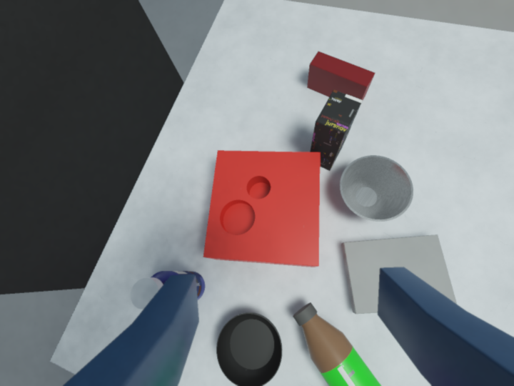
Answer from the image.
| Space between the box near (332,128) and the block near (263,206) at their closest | 0.9cm |
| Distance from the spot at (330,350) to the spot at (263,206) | 18.7cm |
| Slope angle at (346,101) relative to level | 0° |
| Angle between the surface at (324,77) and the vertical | 0° |
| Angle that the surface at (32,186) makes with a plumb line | 0° |
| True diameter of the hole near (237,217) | 4.7cm |
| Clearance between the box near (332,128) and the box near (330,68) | 7.3cm |
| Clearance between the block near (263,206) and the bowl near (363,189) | 2.9cm |
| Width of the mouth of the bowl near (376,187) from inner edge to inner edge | 8.9cm |
